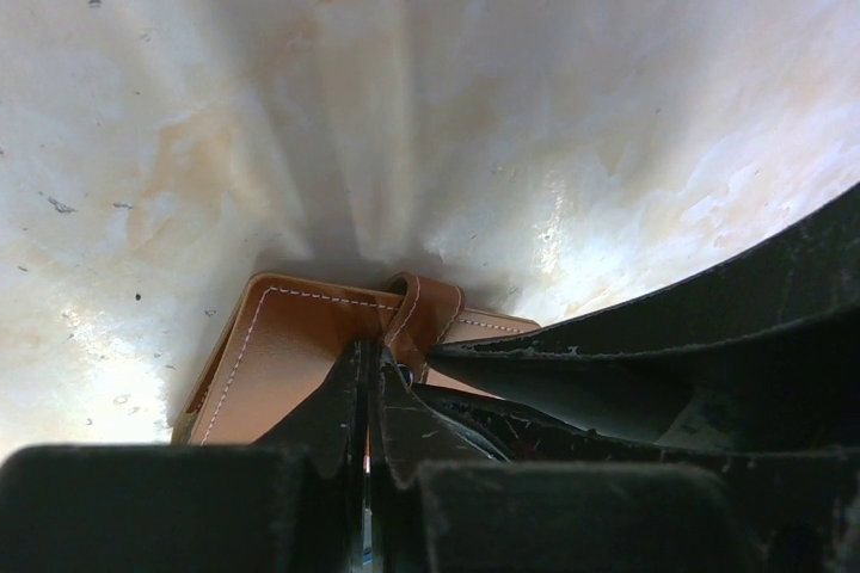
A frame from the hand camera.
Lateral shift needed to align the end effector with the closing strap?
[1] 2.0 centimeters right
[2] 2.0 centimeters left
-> 1
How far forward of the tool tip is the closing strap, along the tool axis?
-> 1.1 centimeters
